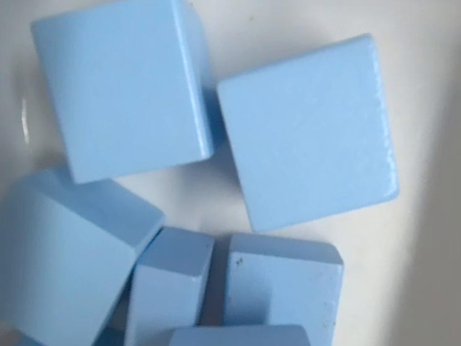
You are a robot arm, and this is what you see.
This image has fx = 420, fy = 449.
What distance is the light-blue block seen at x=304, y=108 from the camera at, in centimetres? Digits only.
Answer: 7.9
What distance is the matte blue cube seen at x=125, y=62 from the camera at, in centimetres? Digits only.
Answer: 7.9
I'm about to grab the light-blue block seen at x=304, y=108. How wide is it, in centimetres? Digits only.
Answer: 3.0
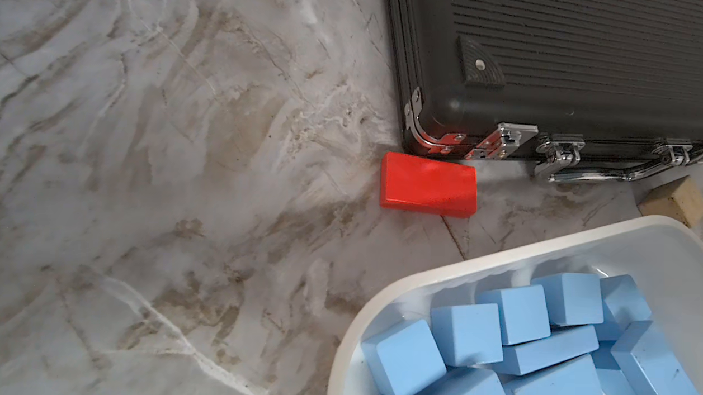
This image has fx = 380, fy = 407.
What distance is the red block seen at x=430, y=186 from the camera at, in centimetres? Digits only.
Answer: 22.9
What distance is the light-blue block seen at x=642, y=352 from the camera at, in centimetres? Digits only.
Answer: 22.7
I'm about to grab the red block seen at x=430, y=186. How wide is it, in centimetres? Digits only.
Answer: 3.1
